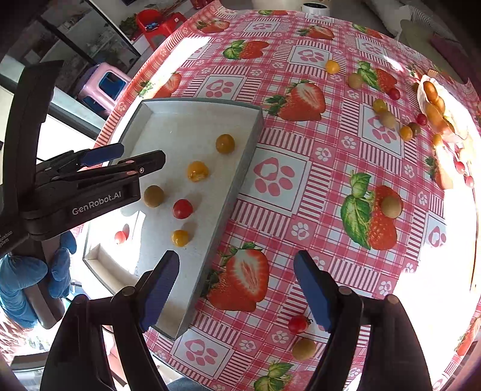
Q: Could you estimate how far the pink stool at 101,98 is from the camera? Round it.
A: Roughly 90 cm from the viewpoint.
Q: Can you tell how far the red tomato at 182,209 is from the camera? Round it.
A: 20 cm or so.
